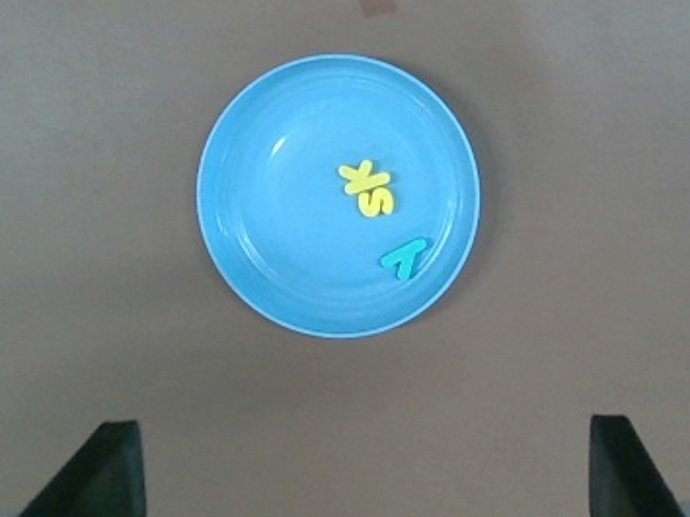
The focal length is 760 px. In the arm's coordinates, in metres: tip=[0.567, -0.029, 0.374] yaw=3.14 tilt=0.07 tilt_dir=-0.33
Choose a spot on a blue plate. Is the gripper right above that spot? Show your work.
Blue plate: pixel (277, 258)
Going straight down, the gripper lands at: (440, 200)
Gap right in the image ≈ -0.119 m
Gap up in the image ≈ -0.042 m
Image right, in the arm's axes = (cos(yaw), sin(yaw)) = (cos(3.14), sin(3.14)) = (-1.000, 0.002)
Image up, in the arm's axes = (-sin(yaw), cos(yaw)) = (-0.002, -1.000)
Move = gap right × image right + gap up × image up = -0.119 × (-1.000, 0.002) + (-0.042) × (-0.002, -1.000) = (0.119, 0.042) m
Goal = tip + move = (0.567, -0.029) + (0.119, 0.042) = (0.686, 0.013) m
Distance to move = √(0.119² + 0.042²) = 0.126 m
Lined up (within 0.02 m)? 0.126 ≥ 0.02, so no
